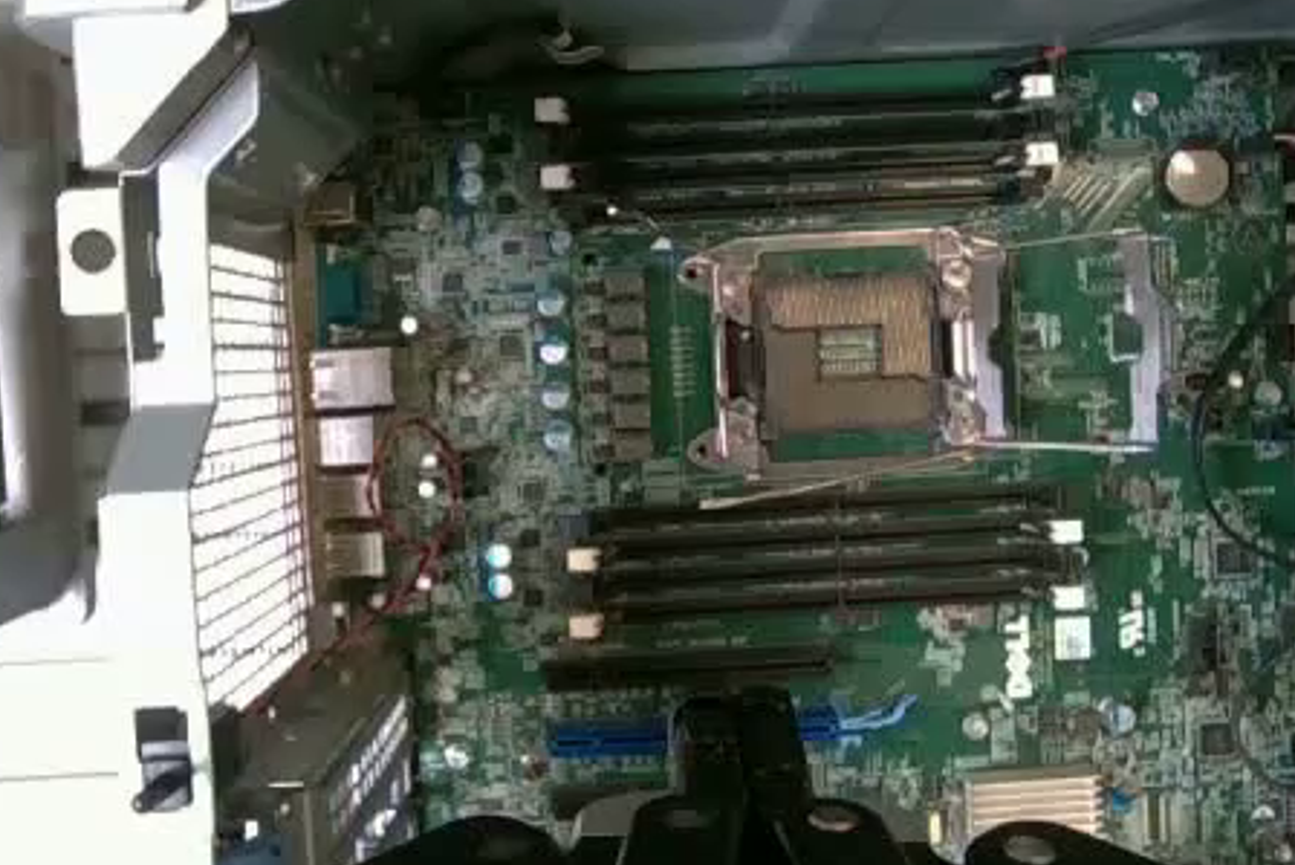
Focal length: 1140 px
the CPU socket width	8.4 cm
